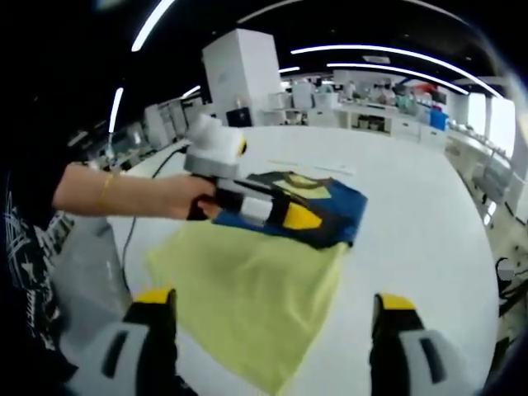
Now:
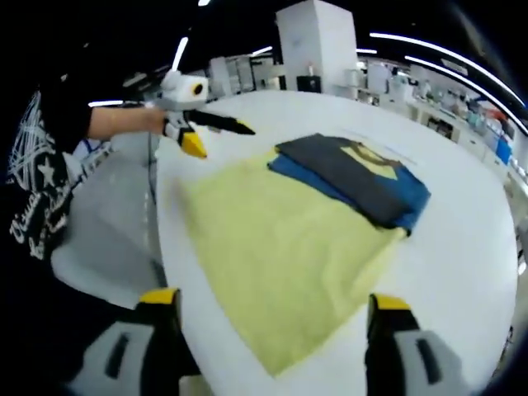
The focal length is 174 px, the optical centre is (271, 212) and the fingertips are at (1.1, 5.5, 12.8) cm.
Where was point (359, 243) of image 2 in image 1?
[306, 269]
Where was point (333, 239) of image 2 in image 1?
[283, 272]
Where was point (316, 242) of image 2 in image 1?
[269, 278]
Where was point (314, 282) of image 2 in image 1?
[277, 313]
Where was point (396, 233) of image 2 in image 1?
[338, 249]
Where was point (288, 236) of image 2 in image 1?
[243, 281]
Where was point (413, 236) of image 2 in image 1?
[356, 245]
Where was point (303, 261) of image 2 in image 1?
[262, 299]
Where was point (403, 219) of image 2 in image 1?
[344, 233]
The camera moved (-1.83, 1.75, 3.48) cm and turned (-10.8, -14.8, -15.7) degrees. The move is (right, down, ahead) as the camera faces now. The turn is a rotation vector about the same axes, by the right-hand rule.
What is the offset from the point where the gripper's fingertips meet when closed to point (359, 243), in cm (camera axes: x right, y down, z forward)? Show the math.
In image 1: (306, 269)
Lens distortion: too large to triangulate
Depth by eye ≈ 20.1 cm
Right of the camera ≈ 11.3 cm
Down from the camera ≈ 4.0 cm
Offset = (right, down, depth) − fingertips = (11.3, 4.0, 20.1) − (1.1, 5.5, 12.8) = (10.2, -1.5, 7.3) cm
Would the fingertips close on that exact spot? no
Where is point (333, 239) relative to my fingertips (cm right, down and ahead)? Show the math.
In image 1: (283, 272)
Lens distortion: too large to triangulate
Depth by eye ≈ 21.2 cm
Right of the camera ≈ 8.0 cm
Down from the camera ≈ 3.5 cm
Offset = (right, down, depth) − fingertips = (8.0, 3.5, 21.2) − (1.1, 5.5, 12.8) = (6.9, -2.0, 8.4) cm
Would the fingertips close on that exact spot? no
